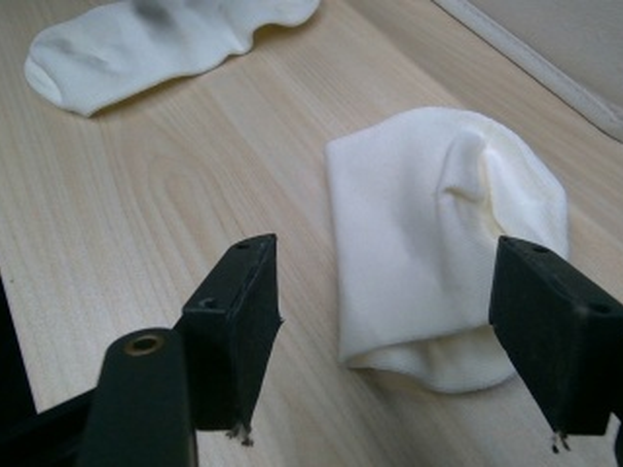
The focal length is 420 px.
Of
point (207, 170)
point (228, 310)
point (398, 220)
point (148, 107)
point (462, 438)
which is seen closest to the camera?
point (228, 310)

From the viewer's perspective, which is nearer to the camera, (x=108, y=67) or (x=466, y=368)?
(x=466, y=368)

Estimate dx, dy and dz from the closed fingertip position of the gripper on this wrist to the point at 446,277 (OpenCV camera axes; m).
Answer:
(0.022, 0.006, 0.009)

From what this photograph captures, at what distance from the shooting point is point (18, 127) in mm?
208

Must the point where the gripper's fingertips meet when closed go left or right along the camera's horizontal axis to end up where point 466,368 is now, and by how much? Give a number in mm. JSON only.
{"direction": "right", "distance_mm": 29}

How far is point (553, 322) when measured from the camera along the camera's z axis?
7.1 centimetres

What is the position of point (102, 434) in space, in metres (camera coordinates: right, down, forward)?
(-0.024, 0.023, 0.051)

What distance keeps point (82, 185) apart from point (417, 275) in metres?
0.145

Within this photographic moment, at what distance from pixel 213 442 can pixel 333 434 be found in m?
0.034

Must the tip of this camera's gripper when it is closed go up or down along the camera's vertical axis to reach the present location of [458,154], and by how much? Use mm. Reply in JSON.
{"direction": "up", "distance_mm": 32}

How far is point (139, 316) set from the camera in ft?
0.498

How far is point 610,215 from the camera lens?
0.150 metres

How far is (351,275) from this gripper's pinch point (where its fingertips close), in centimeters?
2.8

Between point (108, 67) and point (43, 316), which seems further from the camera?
point (108, 67)

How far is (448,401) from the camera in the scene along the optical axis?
12.5 centimetres

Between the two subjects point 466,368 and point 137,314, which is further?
point 137,314

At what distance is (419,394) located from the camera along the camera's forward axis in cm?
12.7

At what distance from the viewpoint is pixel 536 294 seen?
7.6 cm

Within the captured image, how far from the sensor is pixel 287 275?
0.153 m

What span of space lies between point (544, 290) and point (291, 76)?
16.6cm

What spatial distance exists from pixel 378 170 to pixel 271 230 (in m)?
0.046

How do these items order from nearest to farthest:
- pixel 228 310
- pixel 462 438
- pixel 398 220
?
pixel 228 310, pixel 462 438, pixel 398 220

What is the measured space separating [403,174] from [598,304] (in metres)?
0.088

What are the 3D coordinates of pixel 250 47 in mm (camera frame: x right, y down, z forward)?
(-31, -95, 219)

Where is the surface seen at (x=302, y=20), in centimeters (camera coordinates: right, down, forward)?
(-0.4, -11.4, 22.6)

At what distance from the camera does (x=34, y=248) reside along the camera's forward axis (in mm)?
172

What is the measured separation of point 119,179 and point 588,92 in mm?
201
